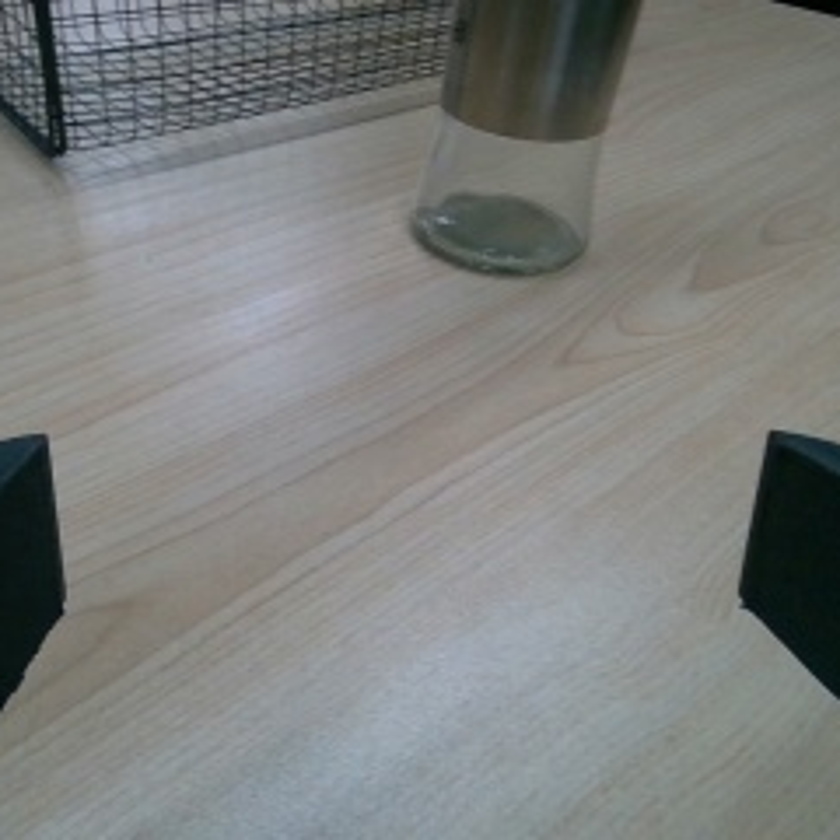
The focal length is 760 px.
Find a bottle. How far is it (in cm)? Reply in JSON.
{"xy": [502, 218], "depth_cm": 24.9}
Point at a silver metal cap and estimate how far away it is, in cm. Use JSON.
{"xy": [537, 57], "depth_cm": 21.6}
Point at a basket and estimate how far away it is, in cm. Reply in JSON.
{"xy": [103, 71], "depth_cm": 37.7}
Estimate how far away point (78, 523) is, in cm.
17.0
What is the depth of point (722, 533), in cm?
18.0
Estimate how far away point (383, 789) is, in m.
0.131
